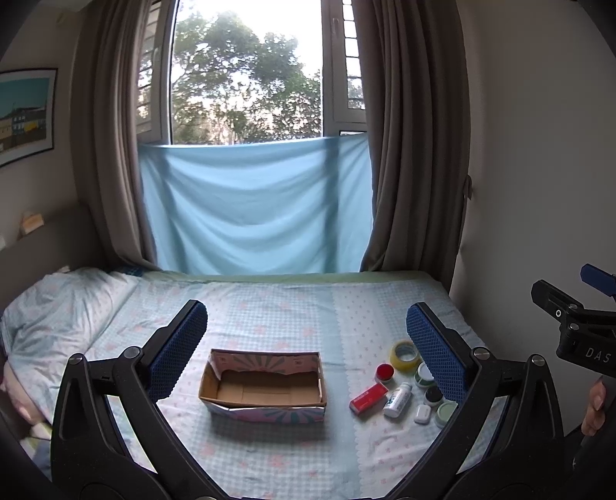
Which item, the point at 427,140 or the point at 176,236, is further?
the point at 176,236

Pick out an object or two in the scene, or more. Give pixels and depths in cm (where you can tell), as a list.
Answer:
- pillow (58, 308)
- blue cloth (254, 208): 120.1 cm
- open empty cardboard box (263, 389): 56.5 cm

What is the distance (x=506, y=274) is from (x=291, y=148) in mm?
1118

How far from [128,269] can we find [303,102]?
1.297 meters

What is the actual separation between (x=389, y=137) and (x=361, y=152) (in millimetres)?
256

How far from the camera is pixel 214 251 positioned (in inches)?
50.72

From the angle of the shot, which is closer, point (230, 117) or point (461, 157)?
point (461, 157)

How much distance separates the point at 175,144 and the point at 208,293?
0.829m

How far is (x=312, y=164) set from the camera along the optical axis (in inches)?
44.27

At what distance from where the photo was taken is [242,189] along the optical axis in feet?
3.813

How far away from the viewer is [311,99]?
1.039 metres

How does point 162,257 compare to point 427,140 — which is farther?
point 162,257

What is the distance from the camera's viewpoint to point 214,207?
119.3 centimetres

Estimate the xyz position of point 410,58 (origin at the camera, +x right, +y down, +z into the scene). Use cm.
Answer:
(41.9, -72.6, 70.2)

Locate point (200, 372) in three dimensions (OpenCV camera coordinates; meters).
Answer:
(-0.336, 0.430, 0.597)

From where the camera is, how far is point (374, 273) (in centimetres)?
109.7

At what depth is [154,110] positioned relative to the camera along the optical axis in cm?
98.0

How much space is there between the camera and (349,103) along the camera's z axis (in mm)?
1019
